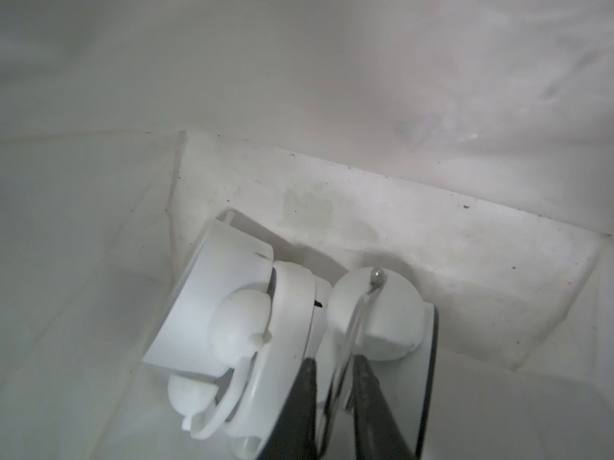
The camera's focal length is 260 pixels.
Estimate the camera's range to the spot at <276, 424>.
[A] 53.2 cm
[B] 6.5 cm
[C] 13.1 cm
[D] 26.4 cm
[B] 6.5 cm
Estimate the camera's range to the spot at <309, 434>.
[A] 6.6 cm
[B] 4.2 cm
[A] 6.6 cm
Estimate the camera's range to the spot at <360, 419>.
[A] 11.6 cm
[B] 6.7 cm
[B] 6.7 cm
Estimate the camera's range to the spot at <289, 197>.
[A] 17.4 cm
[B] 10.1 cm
[A] 17.4 cm
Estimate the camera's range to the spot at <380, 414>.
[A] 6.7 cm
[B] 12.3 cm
[A] 6.7 cm
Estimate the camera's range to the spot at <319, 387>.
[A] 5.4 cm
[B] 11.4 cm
[B] 11.4 cm
